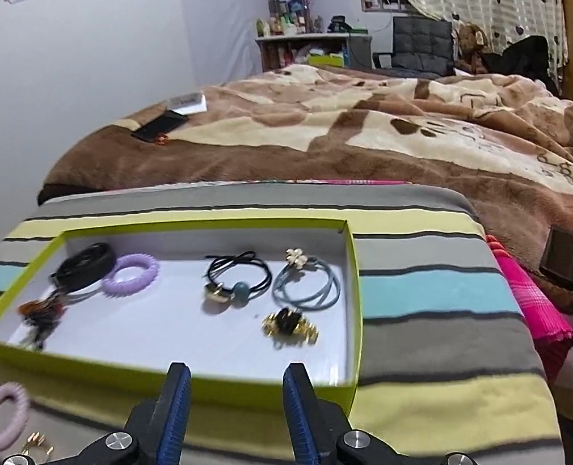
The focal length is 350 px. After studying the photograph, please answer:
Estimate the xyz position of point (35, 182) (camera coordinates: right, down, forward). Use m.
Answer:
(-1.107, -0.273, 1.271)

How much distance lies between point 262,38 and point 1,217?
2.087 m

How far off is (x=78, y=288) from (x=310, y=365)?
0.202 metres

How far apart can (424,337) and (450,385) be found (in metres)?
0.039

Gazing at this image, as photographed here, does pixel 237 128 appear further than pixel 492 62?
No

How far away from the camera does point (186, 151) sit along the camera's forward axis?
748 mm

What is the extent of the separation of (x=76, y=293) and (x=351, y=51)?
2404mm

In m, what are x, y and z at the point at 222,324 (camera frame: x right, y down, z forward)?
(-0.043, 0.062, 0.227)

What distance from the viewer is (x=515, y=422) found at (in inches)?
5.81

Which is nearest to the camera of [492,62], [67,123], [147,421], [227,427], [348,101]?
[147,421]

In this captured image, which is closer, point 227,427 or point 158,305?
point 227,427

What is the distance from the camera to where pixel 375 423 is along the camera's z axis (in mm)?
161

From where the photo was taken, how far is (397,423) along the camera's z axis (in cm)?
16.0

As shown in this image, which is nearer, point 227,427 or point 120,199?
point 227,427

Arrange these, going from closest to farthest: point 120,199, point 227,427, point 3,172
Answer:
point 227,427 < point 120,199 < point 3,172

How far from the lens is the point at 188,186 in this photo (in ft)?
1.395

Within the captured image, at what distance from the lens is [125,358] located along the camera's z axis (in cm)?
20.3

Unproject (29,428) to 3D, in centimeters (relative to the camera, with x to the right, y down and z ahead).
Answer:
(-16.1, 12.1, 15.1)

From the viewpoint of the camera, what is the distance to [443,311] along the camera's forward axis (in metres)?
0.226

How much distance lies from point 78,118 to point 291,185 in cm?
147.6

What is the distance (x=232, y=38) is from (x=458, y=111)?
69.91 inches

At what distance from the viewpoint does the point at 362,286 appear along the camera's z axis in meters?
0.258

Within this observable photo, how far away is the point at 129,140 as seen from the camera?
80.6 centimetres
